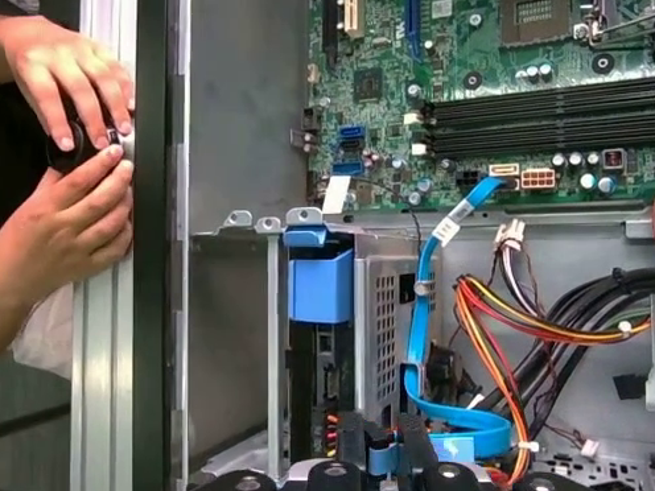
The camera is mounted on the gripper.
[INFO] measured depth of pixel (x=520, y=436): 25.2cm
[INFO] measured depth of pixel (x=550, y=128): 30.4cm
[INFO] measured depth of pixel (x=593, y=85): 29.4cm
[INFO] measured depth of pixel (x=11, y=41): 49.2cm
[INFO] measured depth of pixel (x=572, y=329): 24.9cm
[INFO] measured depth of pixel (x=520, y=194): 31.6cm
